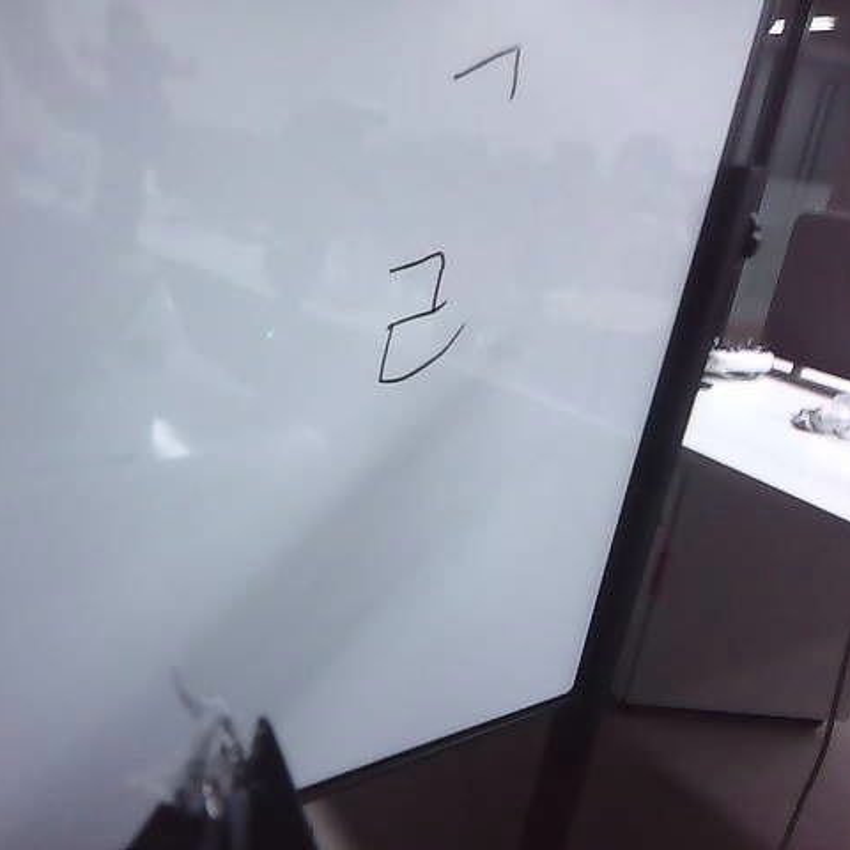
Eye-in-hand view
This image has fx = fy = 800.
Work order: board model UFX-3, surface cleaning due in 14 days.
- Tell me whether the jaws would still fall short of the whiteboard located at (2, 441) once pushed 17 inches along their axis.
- No.
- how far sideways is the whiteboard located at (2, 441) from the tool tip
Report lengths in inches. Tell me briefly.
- Around 5.7 inches left.
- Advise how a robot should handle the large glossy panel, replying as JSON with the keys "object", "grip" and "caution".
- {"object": "whiteboard", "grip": "hold by the dark frame, not the writing surface", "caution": "move slowly and avoid scratching the surface or smearing the marks"}
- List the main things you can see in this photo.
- Whiteboard with black marks, gripper tip, table, dark chair, cable
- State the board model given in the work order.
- The board model is UFX-3.
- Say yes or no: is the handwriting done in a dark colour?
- Yes, it's dark.
